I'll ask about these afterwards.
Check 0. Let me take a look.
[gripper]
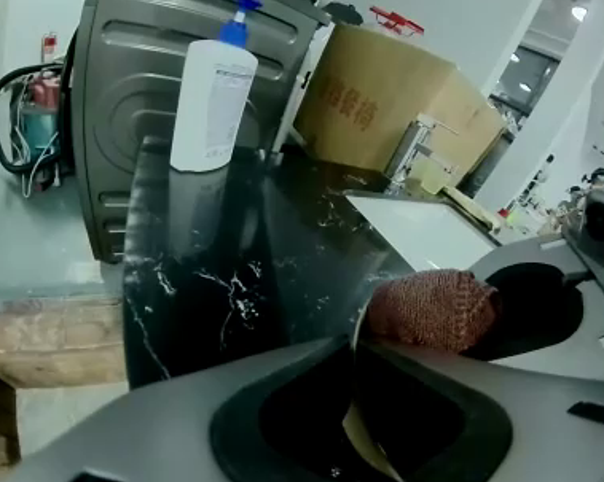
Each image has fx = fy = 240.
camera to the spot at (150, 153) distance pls The camera is 27.7 cm from the spot at (150, 153).
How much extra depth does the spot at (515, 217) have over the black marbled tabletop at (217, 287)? 100.1 cm behind.
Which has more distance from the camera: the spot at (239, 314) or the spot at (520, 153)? The farther one is the spot at (520, 153).
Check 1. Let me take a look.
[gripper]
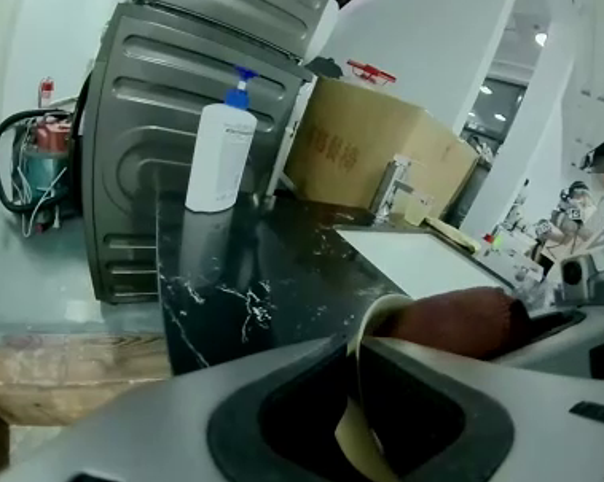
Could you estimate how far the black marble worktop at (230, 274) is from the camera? It's roughly 24.6 cm from the lens.
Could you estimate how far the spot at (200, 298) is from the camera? 20.6 cm, roughly.
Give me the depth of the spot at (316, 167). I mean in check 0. 42.1 cm, roughly.
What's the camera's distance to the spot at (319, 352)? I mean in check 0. Roughly 9.2 cm from the viewpoint.
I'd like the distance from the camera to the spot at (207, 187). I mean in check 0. 26.8 cm from the camera.
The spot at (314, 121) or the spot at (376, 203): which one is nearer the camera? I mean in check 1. The spot at (376, 203), by the look of it.
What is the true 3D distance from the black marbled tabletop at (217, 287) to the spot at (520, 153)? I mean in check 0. About 200.2 cm.
